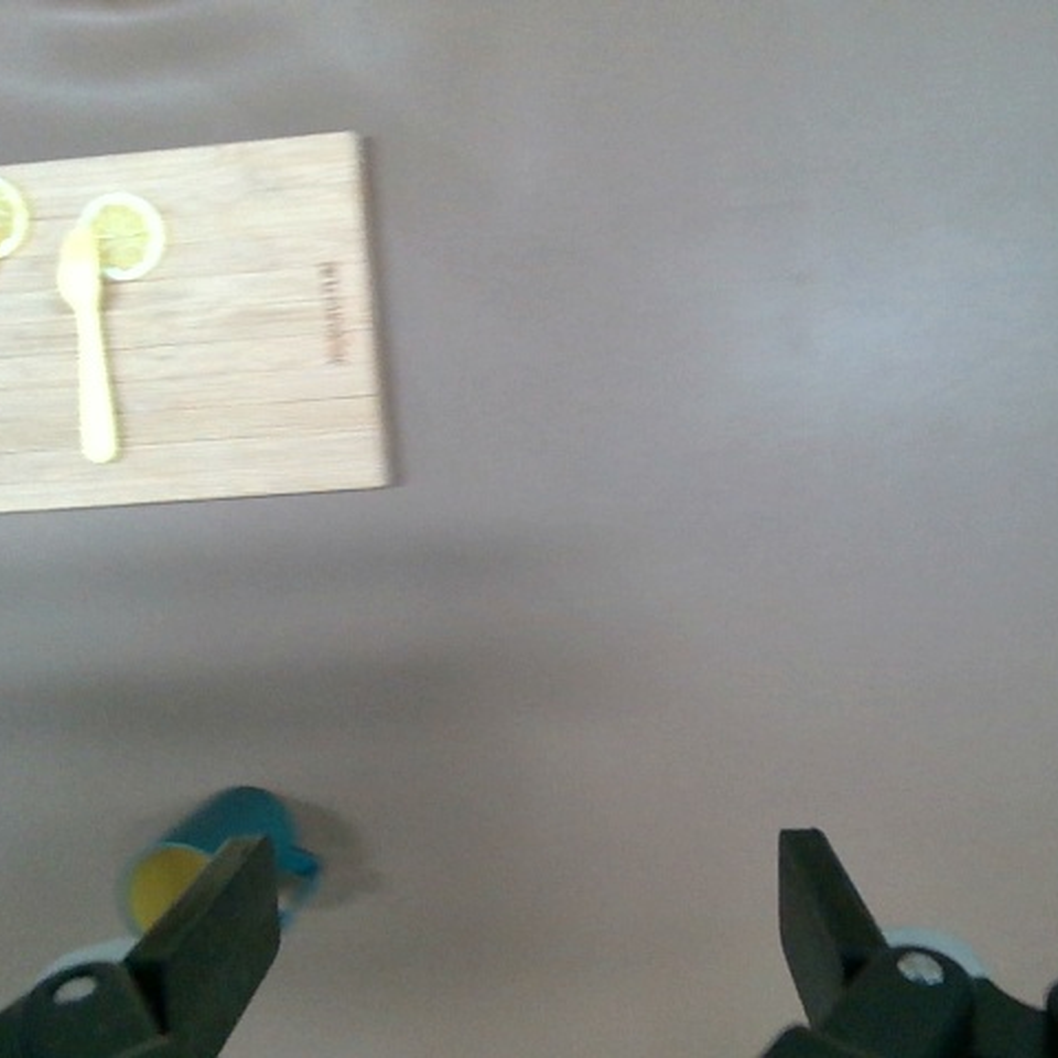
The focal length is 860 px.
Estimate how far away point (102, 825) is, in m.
0.649
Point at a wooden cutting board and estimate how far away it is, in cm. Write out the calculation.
Pixel: (243, 342)
Edges: (129, 155), (158, 500)
Size in the image = sqrt((158 - 129)**2 + (500 - 155)**2) = 346 px
Actual size ~ 23.6 cm
Depth = focal length * actual size / size in the image = 860 * 23.6 / 346 = 58.7 cm
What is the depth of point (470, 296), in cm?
58.4
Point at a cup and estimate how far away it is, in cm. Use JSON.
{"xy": [166, 869], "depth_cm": 54.3}
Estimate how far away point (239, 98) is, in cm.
57.8
